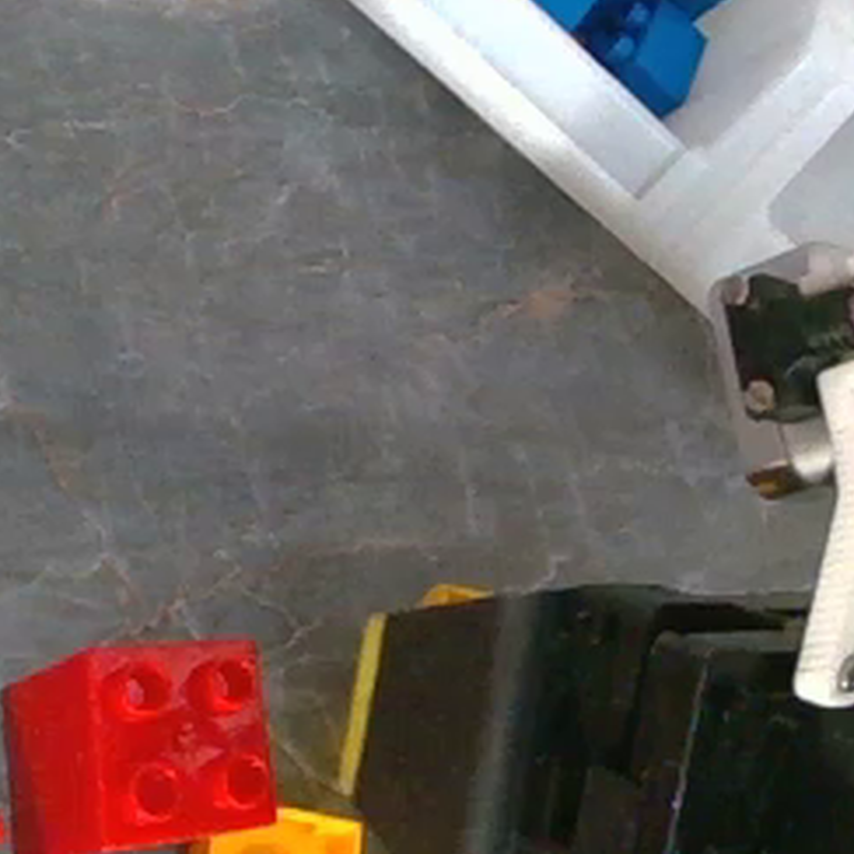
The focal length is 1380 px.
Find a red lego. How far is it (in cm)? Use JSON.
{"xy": [138, 740], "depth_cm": 22.2}
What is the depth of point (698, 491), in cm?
37.8
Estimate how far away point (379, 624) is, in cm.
25.5
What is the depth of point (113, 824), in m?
0.21
